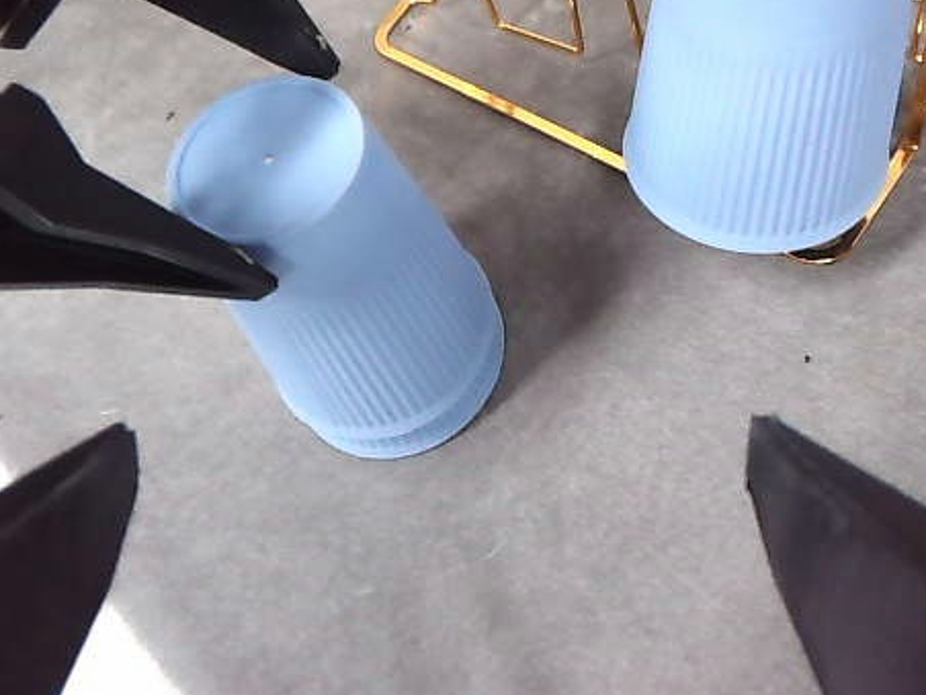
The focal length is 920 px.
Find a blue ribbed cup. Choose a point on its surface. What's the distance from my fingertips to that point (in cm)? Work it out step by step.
Where the fingertips would meet: at (449, 450), depth ≈ 12.3 cm
Blue ribbed cup: at (377, 333), depth ≈ 26.6 cm
Forward = object depth - fingertip depth = 26.6 - 12.3 = 14.3 cm
Right of the fingertips ≈ -2.0 cm
Down from the fingertips ≈ 0.0 cm
Distance = sqrt(forward^2 + right^2 + down^2) = sqrt(14.3^2 + (-2.0)^2 + 0.0^2) = 14.4 cm
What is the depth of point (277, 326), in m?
0.257
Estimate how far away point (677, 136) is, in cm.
26.9
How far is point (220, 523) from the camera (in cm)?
33.0
